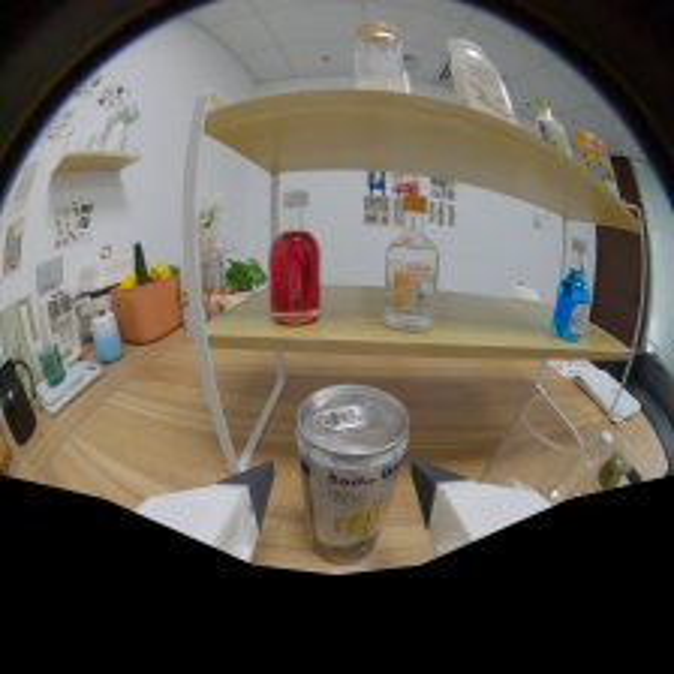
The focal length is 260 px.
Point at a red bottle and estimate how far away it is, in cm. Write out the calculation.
Location: (296, 254)
Opposite edges: (272, 257), (317, 257)
Span in pixels = 317 − 272 = 45 px
Physical span ≈ 3.2 cm
Depth = focal length × physical span ÷ span in pixels = 260 × 3.2 ÷ 45 = 18.5 cm
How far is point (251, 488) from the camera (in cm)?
9.8
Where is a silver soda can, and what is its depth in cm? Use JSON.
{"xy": [353, 440], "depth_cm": 10.3}
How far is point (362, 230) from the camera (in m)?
1.81
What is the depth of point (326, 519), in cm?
12.0
